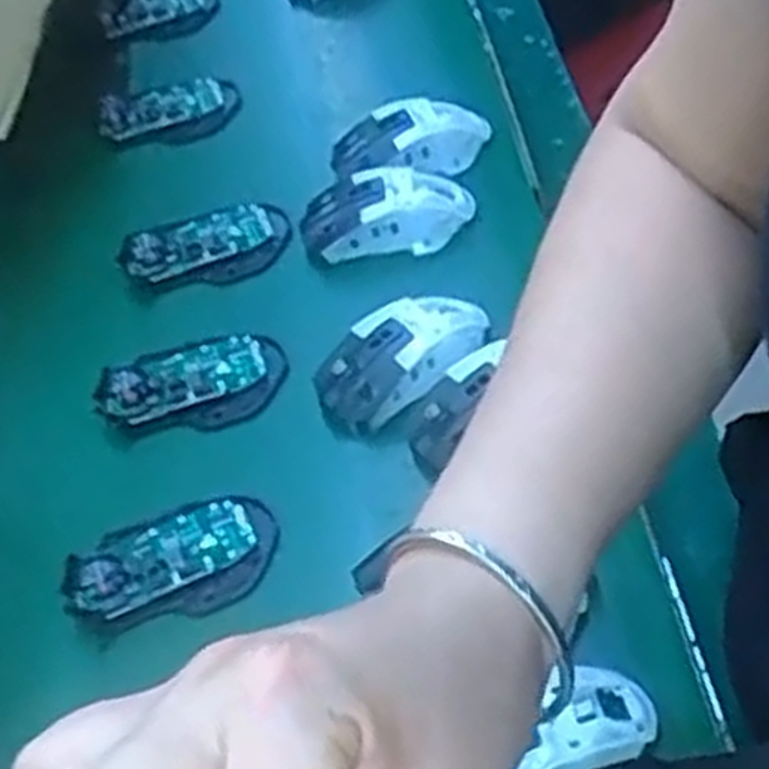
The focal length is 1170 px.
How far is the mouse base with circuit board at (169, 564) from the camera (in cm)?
64.5
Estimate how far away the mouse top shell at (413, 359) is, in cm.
71.2
